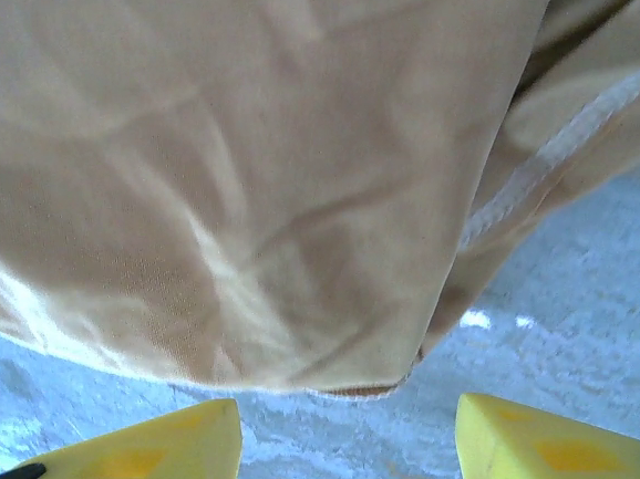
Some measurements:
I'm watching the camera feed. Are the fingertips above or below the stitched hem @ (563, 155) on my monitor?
below
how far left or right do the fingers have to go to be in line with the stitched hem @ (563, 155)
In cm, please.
5.0 centimeters to the right
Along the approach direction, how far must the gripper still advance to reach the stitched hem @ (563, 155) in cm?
3.0 centimeters
